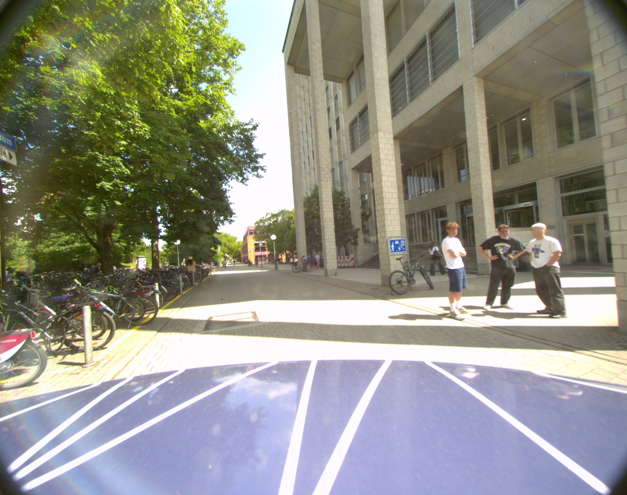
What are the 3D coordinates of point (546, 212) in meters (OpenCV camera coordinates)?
(12.46, -2.00, 11.83)

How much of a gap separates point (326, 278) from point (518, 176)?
12.7 m

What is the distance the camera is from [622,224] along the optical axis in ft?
9.99

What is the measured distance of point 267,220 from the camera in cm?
5724

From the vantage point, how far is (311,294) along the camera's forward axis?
843 centimetres

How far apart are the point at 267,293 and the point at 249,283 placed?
15.4ft

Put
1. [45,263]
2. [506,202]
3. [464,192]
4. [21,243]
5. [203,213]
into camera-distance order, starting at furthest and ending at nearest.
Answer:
[45,263] → [506,202] → [464,192] → [21,243] → [203,213]

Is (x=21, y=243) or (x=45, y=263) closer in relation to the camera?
(x=21, y=243)

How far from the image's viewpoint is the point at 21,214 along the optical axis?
30.8ft

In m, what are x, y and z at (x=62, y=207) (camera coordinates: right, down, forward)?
(-7.56, -1.26, 6.59)

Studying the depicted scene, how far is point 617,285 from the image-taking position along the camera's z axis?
3.10 metres

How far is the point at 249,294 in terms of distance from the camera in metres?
9.10

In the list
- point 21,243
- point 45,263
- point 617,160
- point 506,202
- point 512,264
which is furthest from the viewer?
point 45,263

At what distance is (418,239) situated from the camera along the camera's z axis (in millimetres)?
20186

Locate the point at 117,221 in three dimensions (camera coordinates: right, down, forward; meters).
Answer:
(-7.36, -1.05, 8.23)

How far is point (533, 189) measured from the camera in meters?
13.3

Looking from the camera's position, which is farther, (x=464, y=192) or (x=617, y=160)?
(x=464, y=192)

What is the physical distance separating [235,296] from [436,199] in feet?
56.0

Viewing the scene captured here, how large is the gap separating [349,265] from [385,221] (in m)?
13.3

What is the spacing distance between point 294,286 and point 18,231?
527 inches

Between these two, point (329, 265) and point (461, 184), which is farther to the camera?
point (461, 184)

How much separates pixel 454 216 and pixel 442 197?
76.2 inches

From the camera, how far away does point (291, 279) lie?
14.6 metres
